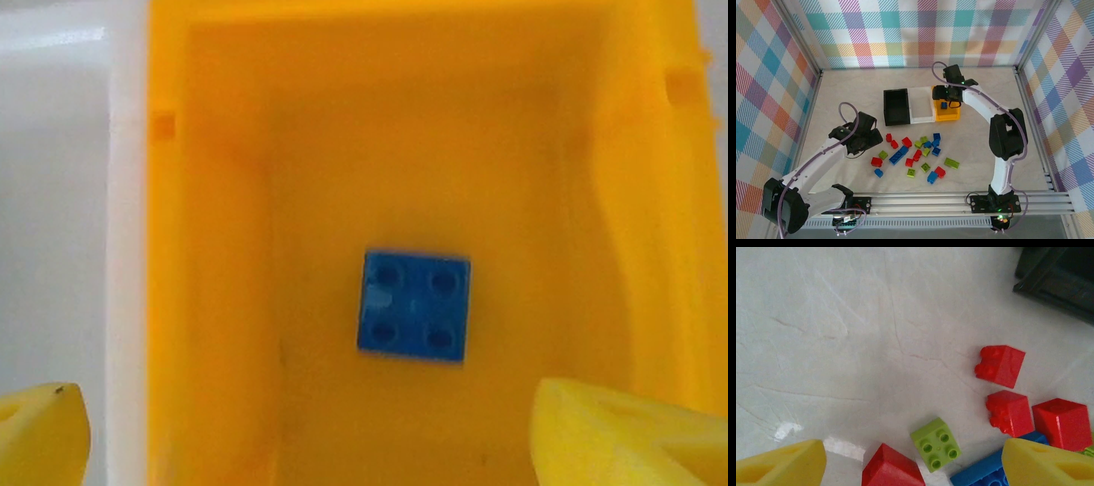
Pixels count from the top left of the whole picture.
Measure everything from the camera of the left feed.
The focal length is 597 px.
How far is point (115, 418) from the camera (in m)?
0.13
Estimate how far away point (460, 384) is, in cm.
19.0
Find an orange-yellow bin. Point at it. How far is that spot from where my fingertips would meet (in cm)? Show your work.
Where the fingertips would meet: at (306, 412), depth ≈ 9.3 cm
Orange-yellow bin: at (215, 277), depth ≈ 15.3 cm
Forward = object depth - fingertip depth = 15.3 - 9.3 = 6.0 cm
Right of the fingertips ≈ -2.2 cm
Down from the fingertips ≈ -1.2 cm
Total distance = sqrt(forward^2 + right^2 + down^2) = sqrt(6.0^2 + (-2.2)^2 + (-1.2)^2) = 6.5 cm
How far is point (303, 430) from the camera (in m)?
0.20
